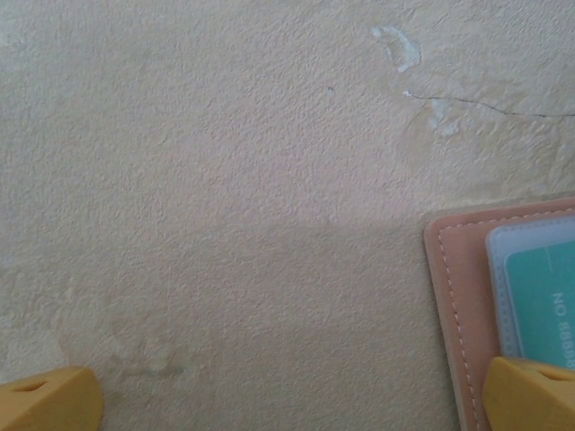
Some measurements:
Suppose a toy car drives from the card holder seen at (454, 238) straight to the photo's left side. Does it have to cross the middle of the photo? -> yes
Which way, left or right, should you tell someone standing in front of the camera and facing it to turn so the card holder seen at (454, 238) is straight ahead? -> left
